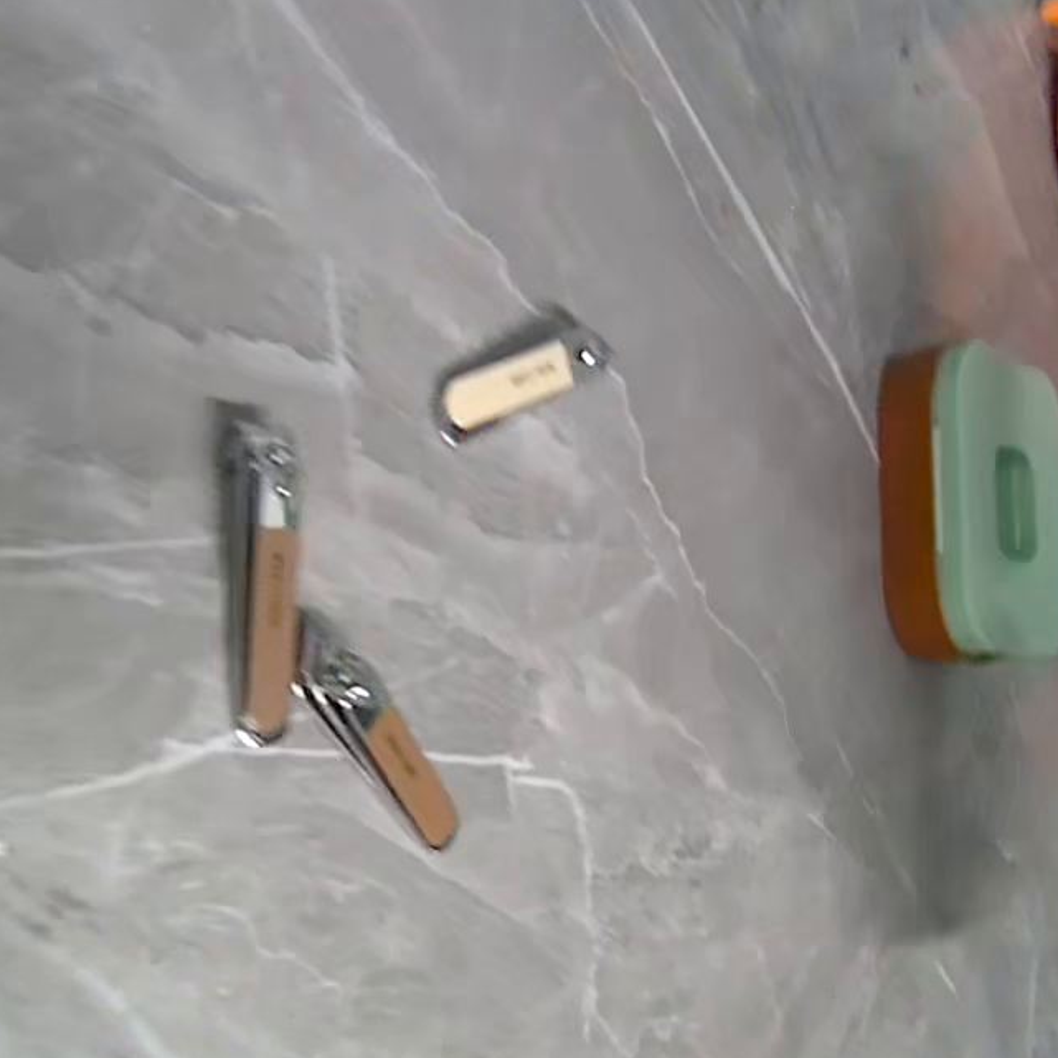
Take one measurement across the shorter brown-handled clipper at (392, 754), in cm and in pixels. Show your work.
Real size ≈ 5.5 cm
Edge pixels: (303, 635), (453, 836)
Size in pixels = √((453 - 303)² + (836 - 635)²) = 251 px
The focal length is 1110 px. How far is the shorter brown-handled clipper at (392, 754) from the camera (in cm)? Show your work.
Distance from the camera = focal length × real size / size in pixels = 1110 × 5.5 / 251 = 24.3 cm
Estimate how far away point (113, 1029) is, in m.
0.191
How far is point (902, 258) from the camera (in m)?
0.425
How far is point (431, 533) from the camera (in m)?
0.249
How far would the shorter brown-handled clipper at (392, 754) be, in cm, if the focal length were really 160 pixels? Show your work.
Distance from the camera = focal length × real size / size in pixels = 160 × 5.5 / 251 = 3.5 cm
